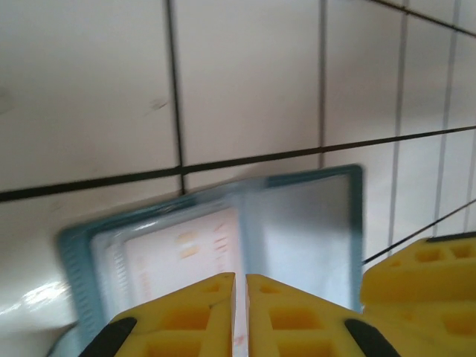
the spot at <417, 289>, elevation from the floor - 8.1 cm
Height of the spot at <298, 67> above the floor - 0.0 cm
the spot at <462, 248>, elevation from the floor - 8.7 cm
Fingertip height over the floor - 5.5 cm
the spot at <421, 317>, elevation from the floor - 9.1 cm
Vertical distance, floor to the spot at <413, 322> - 9.1 cm
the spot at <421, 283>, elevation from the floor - 8.1 cm
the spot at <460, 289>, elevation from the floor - 9.2 cm
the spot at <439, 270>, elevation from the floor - 8.6 cm
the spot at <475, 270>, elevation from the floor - 9.5 cm
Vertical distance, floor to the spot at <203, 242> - 0.0 cm
